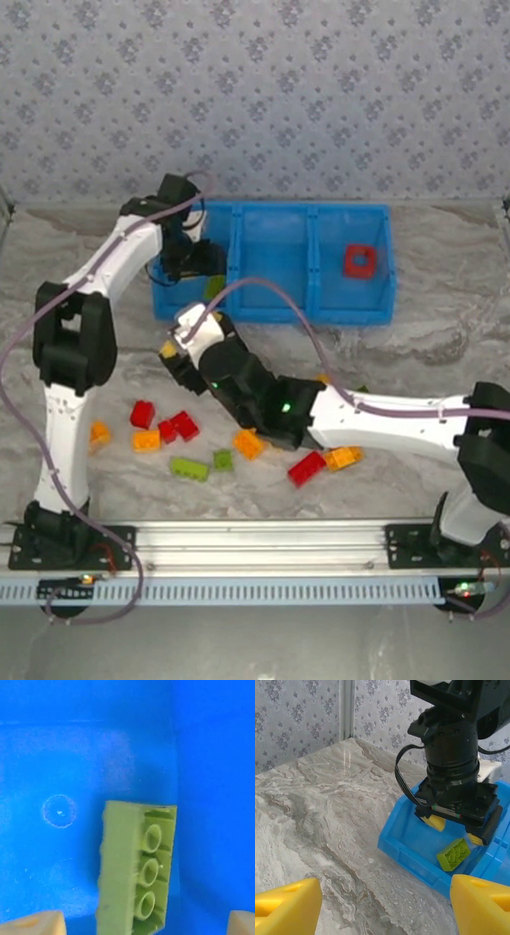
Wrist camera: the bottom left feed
lateral correction for the lime green lego at pixel (x=135, y=877) = Left 5mm
axial distance tip to the lime green lego at pixel (x=135, y=877) = 31mm
